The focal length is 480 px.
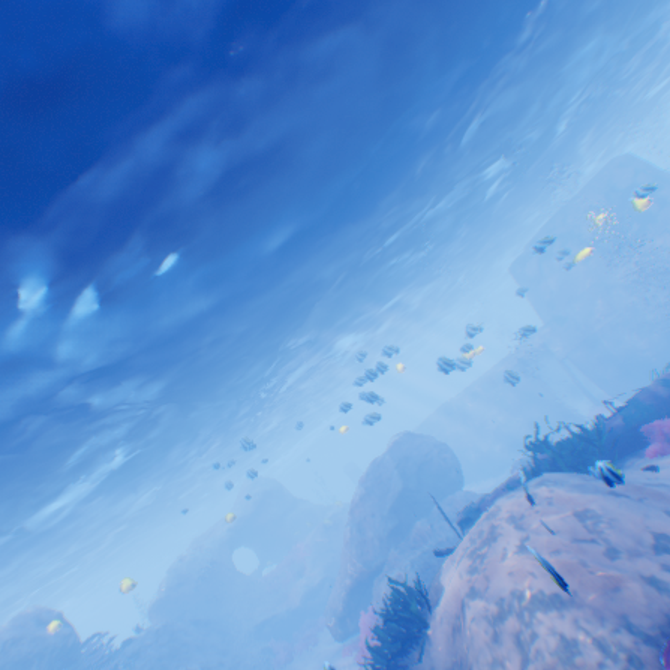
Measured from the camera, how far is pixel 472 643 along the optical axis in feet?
25.8

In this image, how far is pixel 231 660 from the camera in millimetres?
21282

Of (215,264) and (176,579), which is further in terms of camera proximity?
(176,579)

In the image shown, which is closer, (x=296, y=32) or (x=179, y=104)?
(x=179, y=104)

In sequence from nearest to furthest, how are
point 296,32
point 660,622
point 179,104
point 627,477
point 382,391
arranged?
point 660,622 → point 179,104 → point 296,32 → point 627,477 → point 382,391

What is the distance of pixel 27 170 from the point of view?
732 cm

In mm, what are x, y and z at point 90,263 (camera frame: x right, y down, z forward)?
(-5214, -1509, 9824)

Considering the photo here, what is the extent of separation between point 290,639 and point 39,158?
26932 mm

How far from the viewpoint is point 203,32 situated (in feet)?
25.7

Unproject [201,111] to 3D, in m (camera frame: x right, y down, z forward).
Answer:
(-2.49, -4.00, 8.97)

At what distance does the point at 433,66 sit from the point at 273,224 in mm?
5500

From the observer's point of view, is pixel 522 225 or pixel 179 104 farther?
pixel 522 225

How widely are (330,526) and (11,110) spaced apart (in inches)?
1197

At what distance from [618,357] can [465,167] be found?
15.3 meters

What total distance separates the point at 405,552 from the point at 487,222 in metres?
20.3

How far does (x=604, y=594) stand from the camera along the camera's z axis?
7152 millimetres

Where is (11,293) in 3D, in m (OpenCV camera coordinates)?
(-6.40, -0.83, 8.88)

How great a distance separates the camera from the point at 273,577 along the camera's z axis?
30.1 m

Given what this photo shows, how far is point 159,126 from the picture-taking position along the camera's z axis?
8.53 m

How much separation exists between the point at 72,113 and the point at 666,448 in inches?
512

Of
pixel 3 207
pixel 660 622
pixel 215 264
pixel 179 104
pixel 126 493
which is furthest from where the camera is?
pixel 126 493

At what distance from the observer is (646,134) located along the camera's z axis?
41.8m

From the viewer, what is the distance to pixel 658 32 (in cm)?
2335
